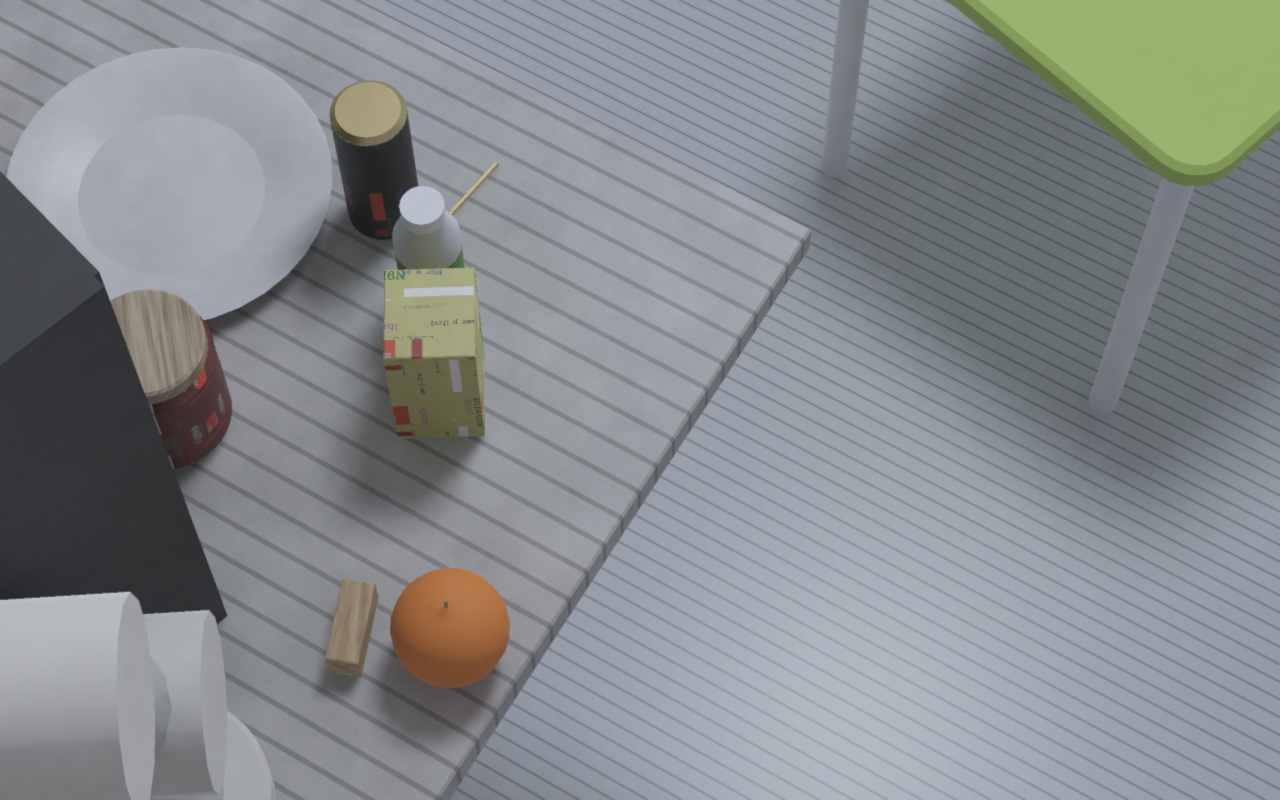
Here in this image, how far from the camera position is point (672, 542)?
2542 millimetres

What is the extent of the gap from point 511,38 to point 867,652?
0.795 m

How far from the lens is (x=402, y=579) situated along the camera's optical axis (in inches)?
69.32

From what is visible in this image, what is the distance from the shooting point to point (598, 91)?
2782 mm

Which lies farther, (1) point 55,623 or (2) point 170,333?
(2) point 170,333

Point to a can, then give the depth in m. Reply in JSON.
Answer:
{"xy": [373, 154], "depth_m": 1.775}

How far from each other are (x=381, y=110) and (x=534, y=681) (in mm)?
847

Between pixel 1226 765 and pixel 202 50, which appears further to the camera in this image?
pixel 1226 765

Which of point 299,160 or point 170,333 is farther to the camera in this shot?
point 299,160

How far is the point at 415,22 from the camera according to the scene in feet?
9.262

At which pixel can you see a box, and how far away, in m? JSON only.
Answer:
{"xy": [434, 352], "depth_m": 1.705}

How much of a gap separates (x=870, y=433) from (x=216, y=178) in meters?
0.901

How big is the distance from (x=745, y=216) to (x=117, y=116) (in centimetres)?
47.0

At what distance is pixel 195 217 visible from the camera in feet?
6.188

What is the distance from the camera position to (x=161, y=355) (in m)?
1.714

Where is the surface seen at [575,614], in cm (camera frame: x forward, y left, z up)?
(250.8, 6.2, -20.7)

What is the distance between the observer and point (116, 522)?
1539 millimetres

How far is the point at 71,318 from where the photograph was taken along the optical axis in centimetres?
134.8

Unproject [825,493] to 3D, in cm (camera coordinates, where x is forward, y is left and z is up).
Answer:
(256.6, -18.3, -9.2)
